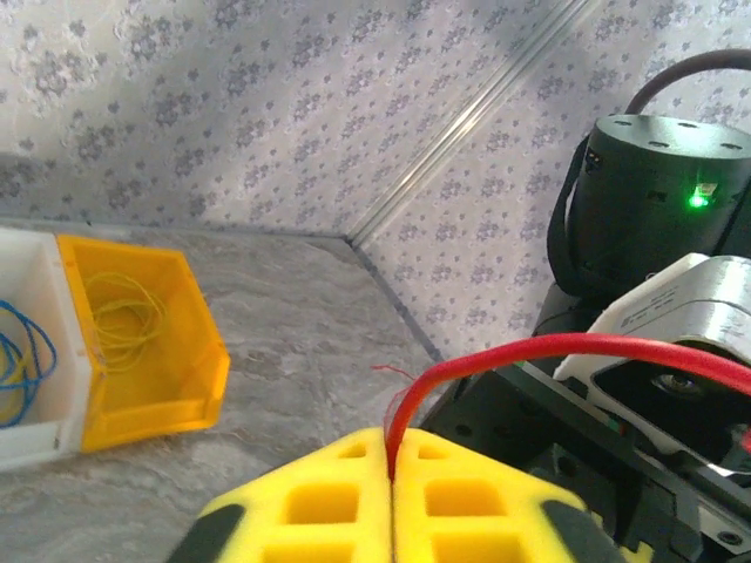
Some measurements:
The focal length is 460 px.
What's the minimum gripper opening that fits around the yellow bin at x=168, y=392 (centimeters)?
11.9

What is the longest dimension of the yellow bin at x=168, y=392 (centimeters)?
18.4

